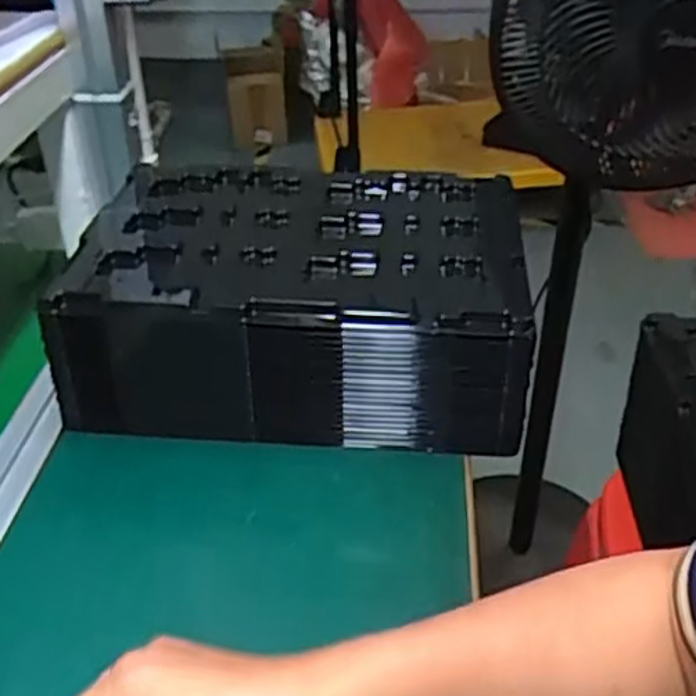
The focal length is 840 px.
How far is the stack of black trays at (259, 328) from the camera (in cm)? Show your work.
Edge pixels: (39, 301), (535, 331)
Physical size ≈ 40.3 cm
Size in pixels = sqrt((535 - 39)^2 + (331 - 301)^2) = 497 px
Distance = focal length * physical size / size in pixels = 840 * 40.3 / 497 = 68.1 cm
